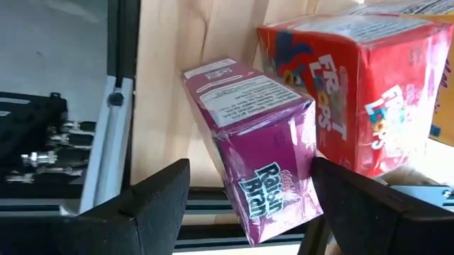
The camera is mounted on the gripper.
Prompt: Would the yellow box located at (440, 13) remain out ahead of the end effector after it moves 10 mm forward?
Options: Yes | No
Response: Yes

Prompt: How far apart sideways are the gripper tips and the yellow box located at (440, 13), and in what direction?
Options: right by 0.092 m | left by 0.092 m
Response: right by 0.092 m

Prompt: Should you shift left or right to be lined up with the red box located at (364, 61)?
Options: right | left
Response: right

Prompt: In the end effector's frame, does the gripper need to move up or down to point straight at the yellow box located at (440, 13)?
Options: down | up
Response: up

